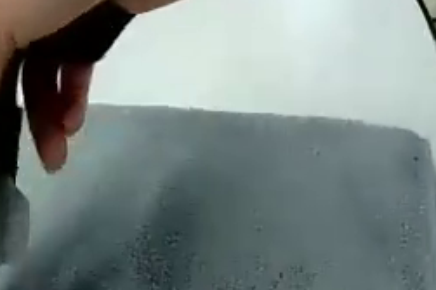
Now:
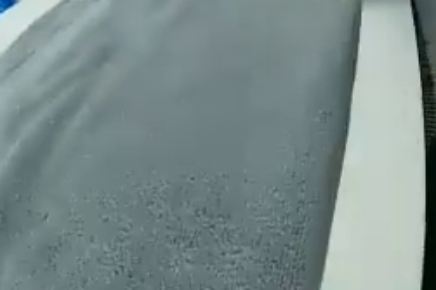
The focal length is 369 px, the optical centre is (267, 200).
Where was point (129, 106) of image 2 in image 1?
out of view
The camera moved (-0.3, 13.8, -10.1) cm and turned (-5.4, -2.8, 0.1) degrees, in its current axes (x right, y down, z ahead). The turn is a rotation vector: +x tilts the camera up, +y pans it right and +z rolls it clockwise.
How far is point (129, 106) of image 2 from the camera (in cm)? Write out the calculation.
Same point in image 1: out of view, so can't triangulate
Estimated depth: about 22.1 cm
